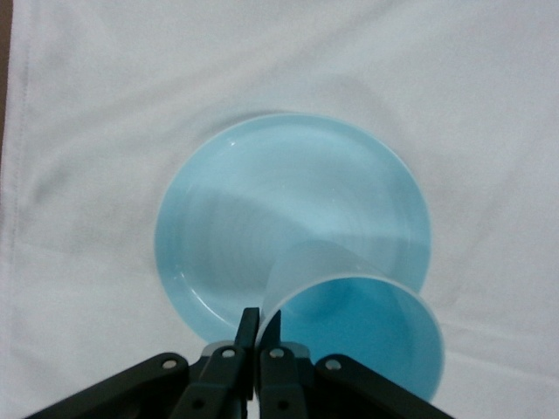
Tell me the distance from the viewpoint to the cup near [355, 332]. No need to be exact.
210 millimetres.

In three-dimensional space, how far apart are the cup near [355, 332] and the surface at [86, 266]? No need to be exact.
195 millimetres.

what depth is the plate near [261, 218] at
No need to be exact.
230 millimetres.

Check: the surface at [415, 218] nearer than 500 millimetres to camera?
Yes.

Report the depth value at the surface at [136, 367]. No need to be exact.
108 millimetres.

